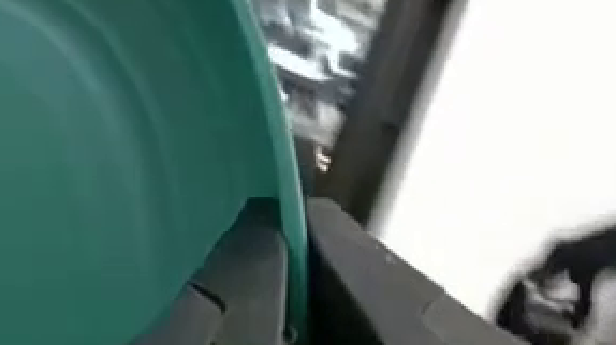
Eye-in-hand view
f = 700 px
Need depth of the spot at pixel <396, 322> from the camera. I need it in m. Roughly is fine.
About 0.07 m
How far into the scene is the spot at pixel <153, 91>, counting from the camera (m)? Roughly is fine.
About 0.14 m
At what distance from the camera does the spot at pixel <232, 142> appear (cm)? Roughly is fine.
About 13 cm
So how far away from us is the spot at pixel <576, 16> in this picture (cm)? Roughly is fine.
About 243 cm
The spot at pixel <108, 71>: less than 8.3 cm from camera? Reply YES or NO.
NO
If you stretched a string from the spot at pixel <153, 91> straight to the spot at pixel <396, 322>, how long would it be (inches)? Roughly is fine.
About 3 in
